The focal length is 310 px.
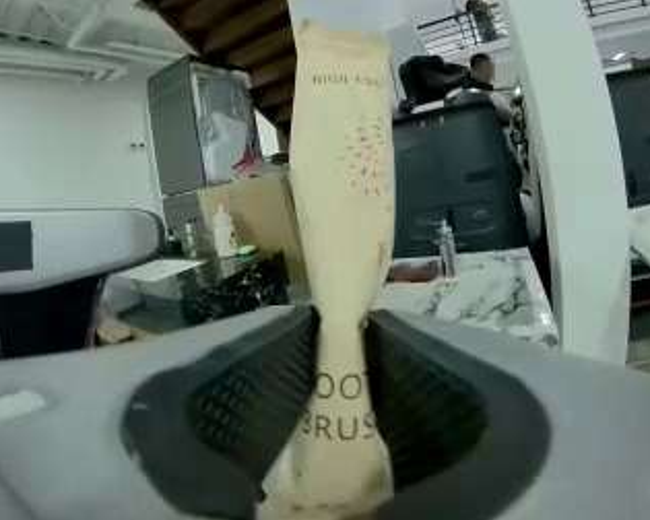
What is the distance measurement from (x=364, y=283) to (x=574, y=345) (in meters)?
1.11

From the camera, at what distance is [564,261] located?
797mm

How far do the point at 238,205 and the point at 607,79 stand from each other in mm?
1624

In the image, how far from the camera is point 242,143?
1939 mm

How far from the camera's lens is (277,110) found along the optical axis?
295.0 cm

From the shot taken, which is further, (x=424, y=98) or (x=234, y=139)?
(x=234, y=139)

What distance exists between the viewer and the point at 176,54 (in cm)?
257.2

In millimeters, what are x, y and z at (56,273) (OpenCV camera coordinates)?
(-114, 14, 116)

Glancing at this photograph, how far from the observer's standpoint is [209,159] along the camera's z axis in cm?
173.3

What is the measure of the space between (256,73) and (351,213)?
296.9cm

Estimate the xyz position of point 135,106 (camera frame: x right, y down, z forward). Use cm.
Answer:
(-224.3, -162.0, 297.9)

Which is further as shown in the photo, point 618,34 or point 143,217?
point 618,34

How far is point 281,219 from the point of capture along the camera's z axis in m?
1.23

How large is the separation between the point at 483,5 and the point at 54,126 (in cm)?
702.6

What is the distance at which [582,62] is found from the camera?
56.8cm

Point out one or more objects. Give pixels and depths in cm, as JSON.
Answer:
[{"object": "cream pack", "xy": [341, 252], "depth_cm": 11.5}]

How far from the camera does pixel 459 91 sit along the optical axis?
100.4cm

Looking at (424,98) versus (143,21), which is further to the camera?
(143,21)
